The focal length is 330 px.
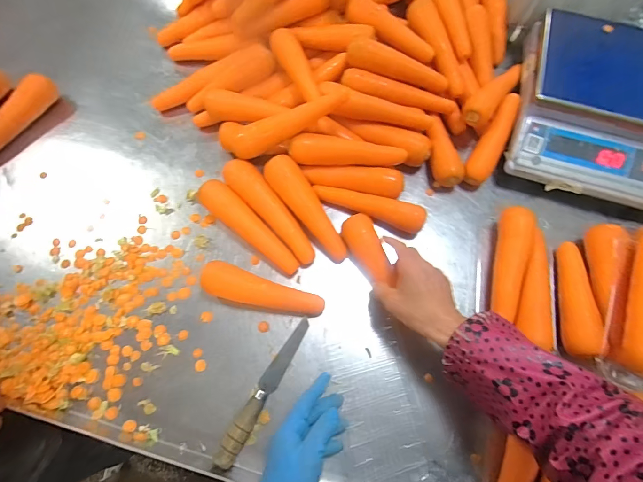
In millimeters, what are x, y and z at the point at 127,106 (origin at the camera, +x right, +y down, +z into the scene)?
(-368, -254, 633)

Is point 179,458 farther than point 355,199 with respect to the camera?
No

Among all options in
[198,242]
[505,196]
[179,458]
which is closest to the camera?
[179,458]

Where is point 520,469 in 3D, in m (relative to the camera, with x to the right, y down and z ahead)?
(0.237, 0.272, 0.399)

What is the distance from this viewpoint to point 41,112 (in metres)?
0.599

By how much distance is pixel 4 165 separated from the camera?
1.869 feet

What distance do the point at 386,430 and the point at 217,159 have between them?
0.497 m

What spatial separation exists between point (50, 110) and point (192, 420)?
59.9 centimetres

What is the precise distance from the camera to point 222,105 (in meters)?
0.572

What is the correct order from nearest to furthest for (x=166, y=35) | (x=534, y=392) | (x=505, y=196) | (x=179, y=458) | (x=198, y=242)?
(x=534, y=392) < (x=179, y=458) < (x=198, y=242) < (x=505, y=196) < (x=166, y=35)

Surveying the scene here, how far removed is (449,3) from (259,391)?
73.1 cm

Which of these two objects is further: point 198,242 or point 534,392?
point 198,242

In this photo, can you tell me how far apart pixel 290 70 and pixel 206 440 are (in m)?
0.576

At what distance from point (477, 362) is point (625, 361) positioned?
241 millimetres

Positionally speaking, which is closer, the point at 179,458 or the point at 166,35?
the point at 179,458

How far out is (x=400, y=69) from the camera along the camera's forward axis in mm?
583

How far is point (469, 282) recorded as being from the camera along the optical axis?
51.7 centimetres

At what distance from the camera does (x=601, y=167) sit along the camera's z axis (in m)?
0.545

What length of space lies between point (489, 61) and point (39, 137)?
83.3 centimetres

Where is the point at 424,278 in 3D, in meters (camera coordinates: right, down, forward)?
(0.129, 0.047, 0.418)

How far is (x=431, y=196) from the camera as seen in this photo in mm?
576

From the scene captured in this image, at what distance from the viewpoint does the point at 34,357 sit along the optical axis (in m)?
0.462

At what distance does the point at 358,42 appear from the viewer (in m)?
0.568
